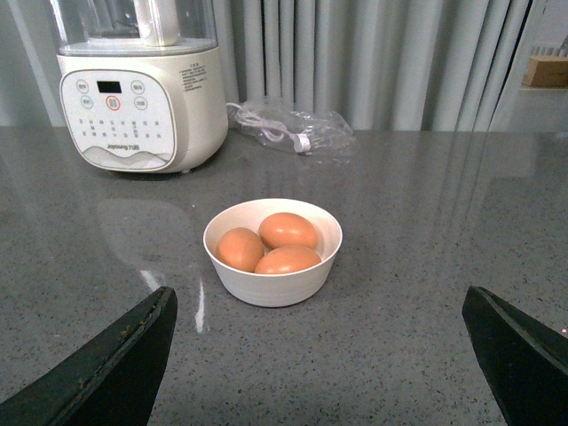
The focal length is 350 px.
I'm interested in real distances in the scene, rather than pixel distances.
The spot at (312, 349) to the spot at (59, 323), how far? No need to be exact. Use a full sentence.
The distance of the spot at (312, 349) from the spot at (59, 323) is about 20 cm.
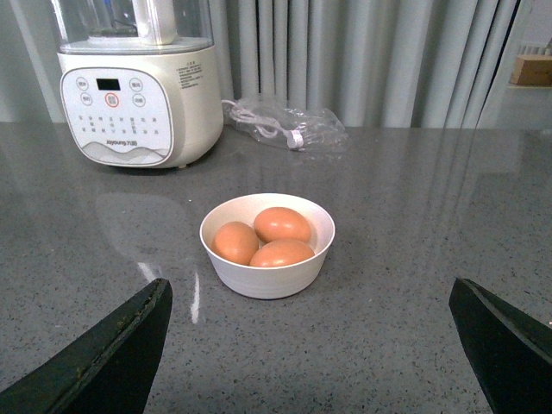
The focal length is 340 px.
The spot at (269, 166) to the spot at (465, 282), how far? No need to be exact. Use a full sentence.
The distance of the spot at (269, 166) from the spot at (465, 282) is about 46 cm.
